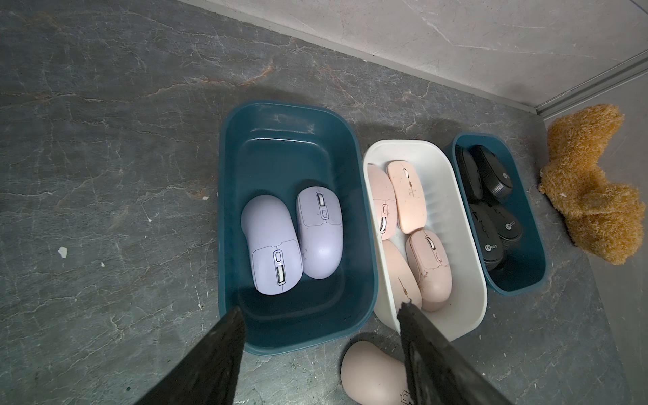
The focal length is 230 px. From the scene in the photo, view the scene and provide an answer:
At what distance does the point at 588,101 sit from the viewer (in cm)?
59.1

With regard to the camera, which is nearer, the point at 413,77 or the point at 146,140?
the point at 146,140

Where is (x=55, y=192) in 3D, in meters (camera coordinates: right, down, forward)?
(-0.270, -0.001, 0.228)

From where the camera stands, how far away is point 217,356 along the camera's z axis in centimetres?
7.4

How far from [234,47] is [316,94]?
0.453 feet

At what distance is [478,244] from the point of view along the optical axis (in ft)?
1.06

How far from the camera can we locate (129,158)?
258mm

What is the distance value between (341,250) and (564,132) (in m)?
0.57

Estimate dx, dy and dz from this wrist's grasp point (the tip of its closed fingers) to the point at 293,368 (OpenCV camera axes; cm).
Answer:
(-3.5, 14.0, 16.7)

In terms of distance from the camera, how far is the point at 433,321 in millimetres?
309

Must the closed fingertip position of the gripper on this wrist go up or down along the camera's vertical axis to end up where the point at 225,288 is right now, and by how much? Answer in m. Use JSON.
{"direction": "down", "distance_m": 0.028}

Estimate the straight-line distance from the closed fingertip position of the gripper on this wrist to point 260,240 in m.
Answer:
0.17

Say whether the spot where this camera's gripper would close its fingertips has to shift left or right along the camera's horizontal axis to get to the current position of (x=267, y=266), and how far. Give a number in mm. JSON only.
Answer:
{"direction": "left", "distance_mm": 61}

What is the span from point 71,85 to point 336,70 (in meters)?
0.35

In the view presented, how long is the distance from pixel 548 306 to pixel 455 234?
314 mm

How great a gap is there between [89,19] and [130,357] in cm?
37.1

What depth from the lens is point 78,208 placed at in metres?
0.23

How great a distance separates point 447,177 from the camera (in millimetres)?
348

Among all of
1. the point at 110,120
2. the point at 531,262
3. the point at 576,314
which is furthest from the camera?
the point at 576,314

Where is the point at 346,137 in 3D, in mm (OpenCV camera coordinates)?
(31, -70, 303)

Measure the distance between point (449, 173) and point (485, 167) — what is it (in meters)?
0.10

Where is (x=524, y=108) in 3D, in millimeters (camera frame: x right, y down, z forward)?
(569, -224, 640)

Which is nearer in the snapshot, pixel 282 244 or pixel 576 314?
pixel 282 244

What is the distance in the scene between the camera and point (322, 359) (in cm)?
27.6

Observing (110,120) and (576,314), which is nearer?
(110,120)

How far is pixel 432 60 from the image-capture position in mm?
498

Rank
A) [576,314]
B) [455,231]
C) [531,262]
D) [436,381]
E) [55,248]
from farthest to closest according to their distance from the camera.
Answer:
[576,314] > [531,262] > [455,231] > [55,248] > [436,381]
